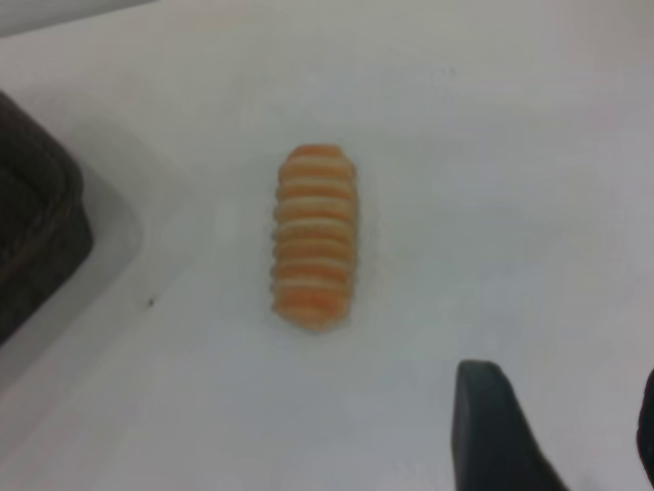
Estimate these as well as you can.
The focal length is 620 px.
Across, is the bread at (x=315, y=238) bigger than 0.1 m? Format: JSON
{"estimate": false}
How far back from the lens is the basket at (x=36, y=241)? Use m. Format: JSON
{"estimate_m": 0.449}
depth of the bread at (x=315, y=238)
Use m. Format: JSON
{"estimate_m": 0.442}
